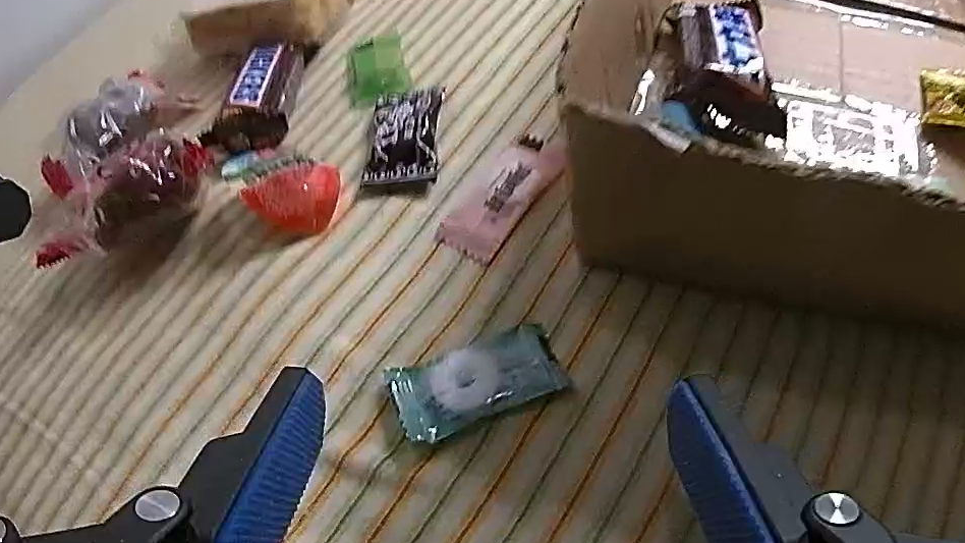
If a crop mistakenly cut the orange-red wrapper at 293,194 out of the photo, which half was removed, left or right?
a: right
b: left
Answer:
b
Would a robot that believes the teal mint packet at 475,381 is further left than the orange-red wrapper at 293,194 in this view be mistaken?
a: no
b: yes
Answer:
b
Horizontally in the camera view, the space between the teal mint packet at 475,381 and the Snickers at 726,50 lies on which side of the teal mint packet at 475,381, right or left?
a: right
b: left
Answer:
a
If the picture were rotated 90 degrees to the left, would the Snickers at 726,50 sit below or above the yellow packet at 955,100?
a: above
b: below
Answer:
b
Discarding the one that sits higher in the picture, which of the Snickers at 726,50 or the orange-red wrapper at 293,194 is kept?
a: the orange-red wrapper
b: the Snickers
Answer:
a
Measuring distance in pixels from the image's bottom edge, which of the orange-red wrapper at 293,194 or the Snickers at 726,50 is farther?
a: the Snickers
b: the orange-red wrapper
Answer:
a
